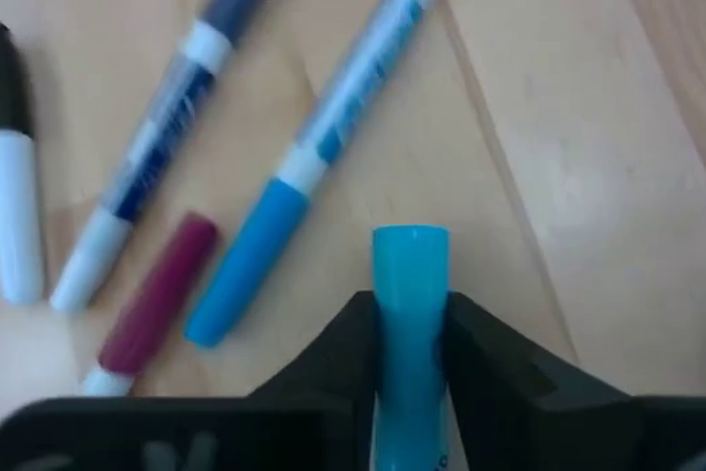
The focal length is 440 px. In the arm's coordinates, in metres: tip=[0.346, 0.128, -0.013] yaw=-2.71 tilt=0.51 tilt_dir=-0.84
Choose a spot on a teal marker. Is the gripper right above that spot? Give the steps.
Teal marker: at (410, 278)
Where the gripper would land: (409, 305)
Offset right in the picture ≈ 0.002 m
Offset up in the picture ≈ 0.007 m
Picture right, in the arm's axes = (cos(yaw), sin(yaw)) = (cos(-2.71), sin(-2.71)) = (-0.908, -0.418)
Picture up, in the arm's axes = (-sin(yaw), cos(yaw)) = (0.418, -0.908)
Move = offset right · picture right + offset up · picture up = 0.002 · (-0.908, -0.418) + 0.007 · (0.418, -0.908) = (0.001, -0.007) m
New position = tip + move = (0.346, 0.128) + (0.001, -0.007) = (0.347, 0.121) m
Length of the move = √(0.001² + (-0.007)²) = 0.007 m
Lined up (within 0.02 m)? 0.007 < 0.02, so yes
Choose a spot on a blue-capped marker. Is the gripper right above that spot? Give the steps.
Blue-capped marker: at (253, 278)
Where the gripper would land: (409, 305)
Offset right in the picture ≈ -0.038 m
Offset up in the picture ≈ 0.006 m
Picture right, in the arm's axes = (cos(yaw), sin(yaw)) = (cos(-2.71), sin(-2.71)) = (-0.908, -0.418)
Picture up, in the arm's axes = (-sin(yaw), cos(yaw)) = (0.418, -0.908)
Move = offset right · picture right + offset up · picture up = -0.038 · (-0.908, -0.418) + 0.006 · (0.418, -0.908) = (0.037, 0.010) m
New position = tip + move = (0.346, 0.128) + (0.037, 0.010) = (0.383, 0.138) m
Length of the move = √(0.037² + 0.010²) = 0.038 m
Lined up (within 0.02 m)? 0.038 ≥ 0.02, so no
